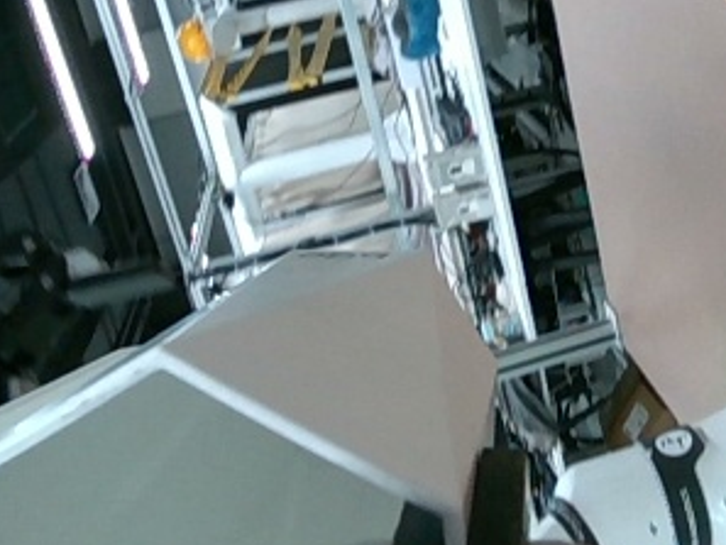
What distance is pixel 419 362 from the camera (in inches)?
6.67

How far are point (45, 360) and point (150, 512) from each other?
6.51 inches

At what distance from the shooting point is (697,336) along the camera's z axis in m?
1.205

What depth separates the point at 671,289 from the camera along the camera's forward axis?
126.5 cm

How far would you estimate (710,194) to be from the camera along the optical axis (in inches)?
39.47

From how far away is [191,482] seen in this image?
191 mm

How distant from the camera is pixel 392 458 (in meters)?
0.148

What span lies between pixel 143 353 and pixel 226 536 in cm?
4.3

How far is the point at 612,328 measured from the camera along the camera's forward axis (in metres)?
1.693

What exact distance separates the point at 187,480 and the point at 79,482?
2.0 centimetres

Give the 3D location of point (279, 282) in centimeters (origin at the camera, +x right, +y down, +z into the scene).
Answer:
(-1.6, 0.1, 19.5)

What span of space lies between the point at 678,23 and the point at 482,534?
0.918m

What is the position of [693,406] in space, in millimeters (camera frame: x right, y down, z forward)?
(474, 196, 1335)

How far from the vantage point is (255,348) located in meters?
0.166

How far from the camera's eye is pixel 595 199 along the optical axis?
5.170 feet

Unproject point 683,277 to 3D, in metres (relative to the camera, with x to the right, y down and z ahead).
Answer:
(0.415, 0.009, 1.192)
